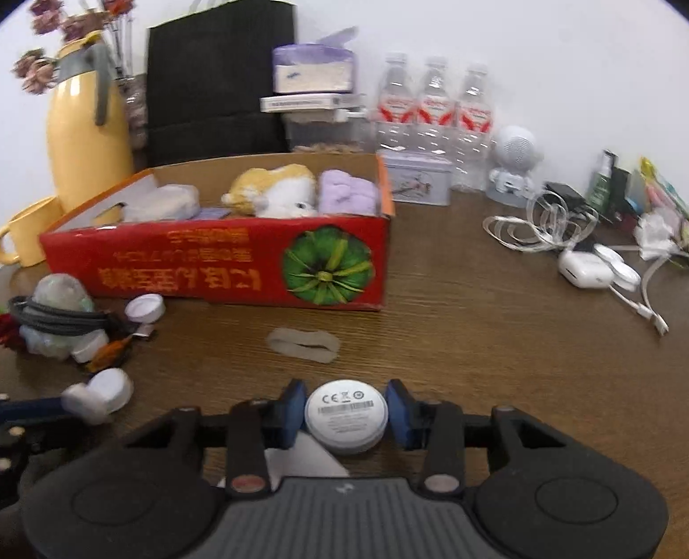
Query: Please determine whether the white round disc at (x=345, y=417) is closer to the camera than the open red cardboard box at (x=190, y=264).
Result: Yes.
